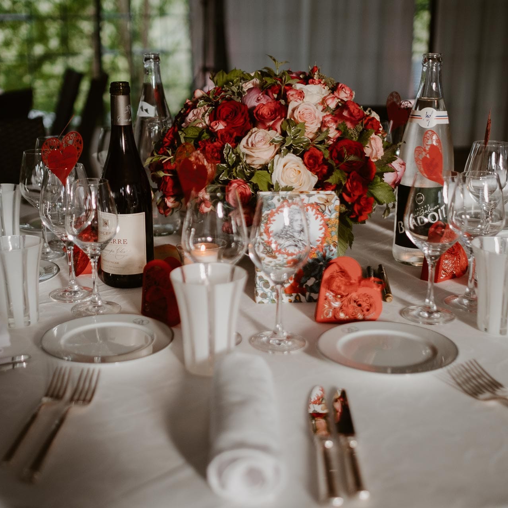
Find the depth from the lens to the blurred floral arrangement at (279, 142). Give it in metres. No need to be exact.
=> Around 1.18 metres.
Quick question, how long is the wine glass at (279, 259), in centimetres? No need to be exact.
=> Around 18 centimetres long.
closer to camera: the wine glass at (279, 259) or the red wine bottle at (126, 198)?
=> The nearer one is the wine glass.
